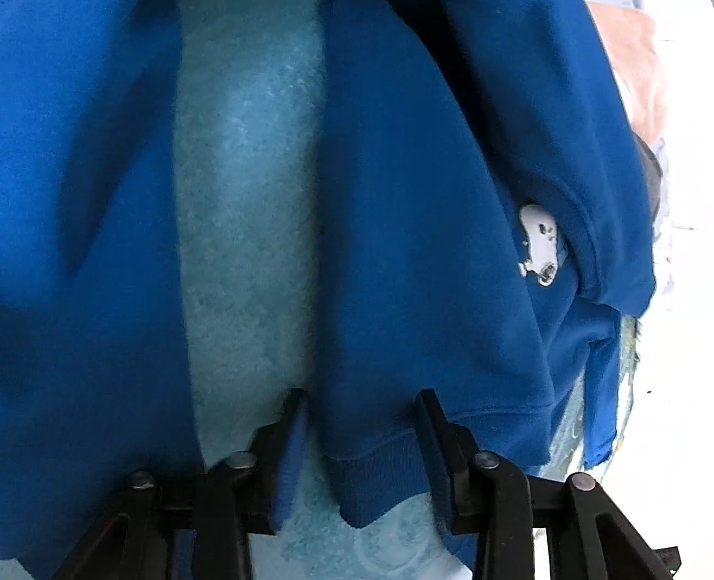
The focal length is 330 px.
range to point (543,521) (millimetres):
61
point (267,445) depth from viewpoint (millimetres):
83
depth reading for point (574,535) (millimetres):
47
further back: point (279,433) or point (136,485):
point (279,433)
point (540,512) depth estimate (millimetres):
60
